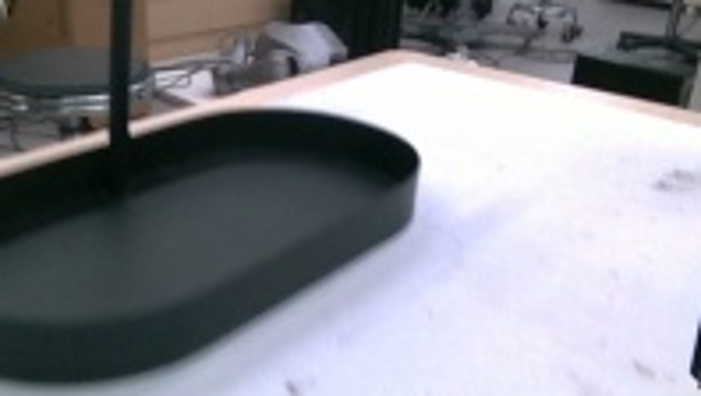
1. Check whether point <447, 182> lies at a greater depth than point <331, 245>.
yes
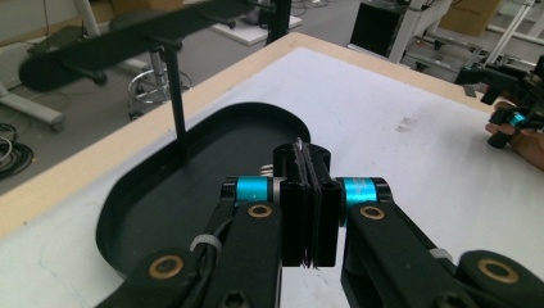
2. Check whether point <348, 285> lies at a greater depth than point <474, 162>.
no
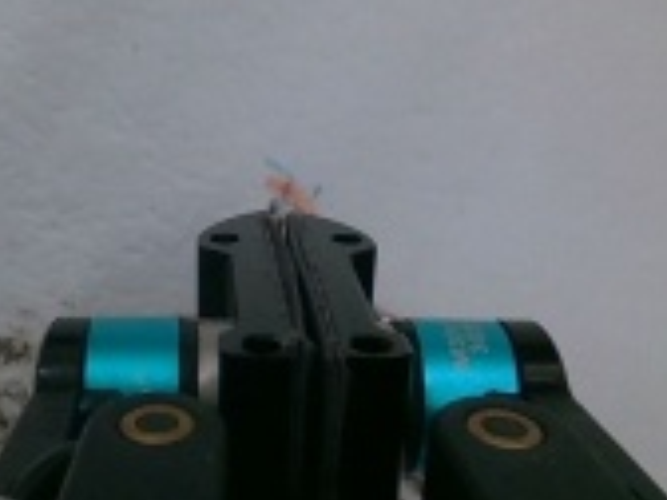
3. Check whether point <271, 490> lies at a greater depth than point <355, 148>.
no
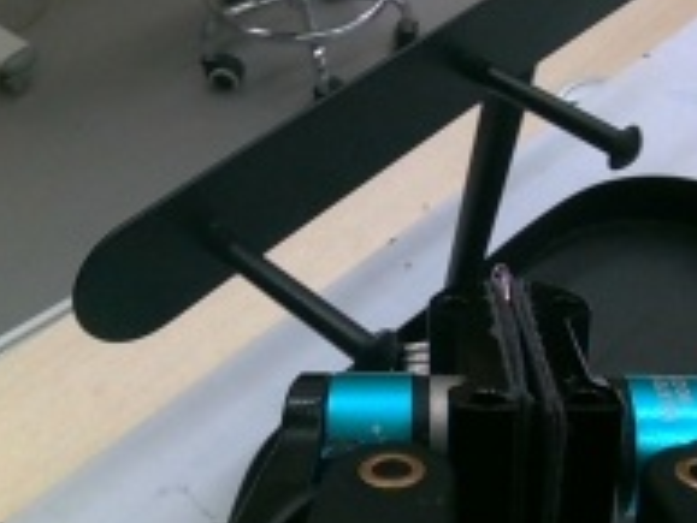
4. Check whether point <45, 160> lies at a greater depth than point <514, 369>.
yes
